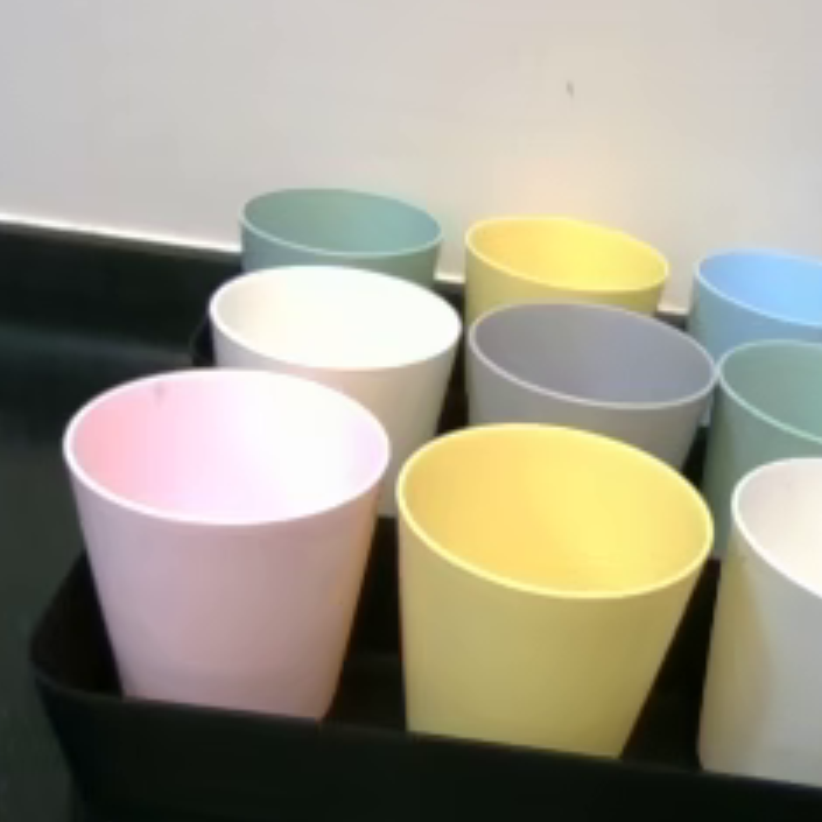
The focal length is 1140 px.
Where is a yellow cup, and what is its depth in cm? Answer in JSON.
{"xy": [554, 522], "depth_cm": 32.2}
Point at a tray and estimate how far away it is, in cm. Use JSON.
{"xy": [344, 774], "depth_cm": 27.9}
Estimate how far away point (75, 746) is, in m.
0.280
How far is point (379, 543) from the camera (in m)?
0.341
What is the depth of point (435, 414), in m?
0.370
